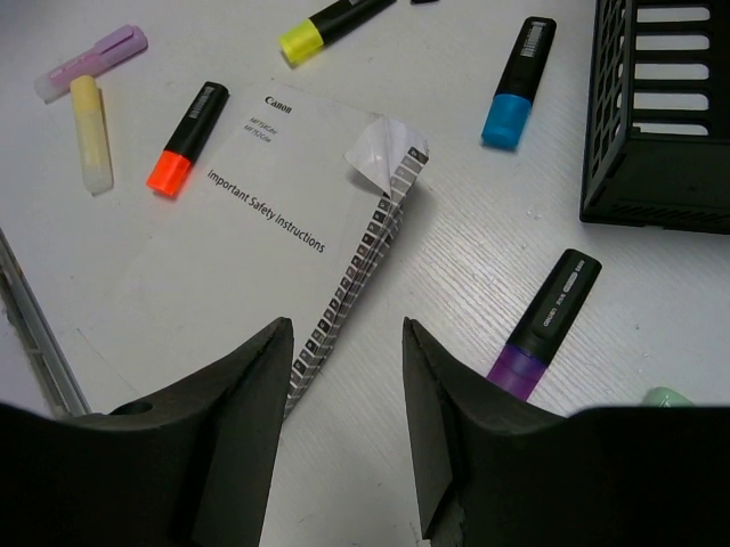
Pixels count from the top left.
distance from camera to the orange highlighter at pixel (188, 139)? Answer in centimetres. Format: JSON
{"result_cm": 36.5}
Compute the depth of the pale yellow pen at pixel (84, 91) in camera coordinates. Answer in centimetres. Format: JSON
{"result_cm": 40.5}
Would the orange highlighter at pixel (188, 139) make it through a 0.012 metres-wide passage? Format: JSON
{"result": false}
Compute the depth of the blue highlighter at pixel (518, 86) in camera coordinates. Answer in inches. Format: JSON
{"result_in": 12.3}
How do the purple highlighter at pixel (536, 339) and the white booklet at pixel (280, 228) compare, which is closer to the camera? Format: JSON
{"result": "purple highlighter"}
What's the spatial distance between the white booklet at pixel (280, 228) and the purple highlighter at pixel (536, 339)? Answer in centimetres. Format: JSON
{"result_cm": 19.0}
